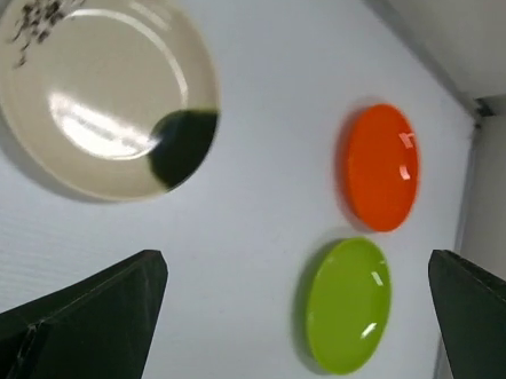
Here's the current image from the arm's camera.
If the arm reached for the image centre instead of the orange plate located at 381,152, which way would it be off from the orange plate located at 381,152, left or right?
Answer:
left
Would swinging the camera left bring the cream plate located at 107,83 closer to the middle of the image?
Answer:
yes
Which side of the image is free of the cream plate located at 107,83, left or right?
Answer:
right
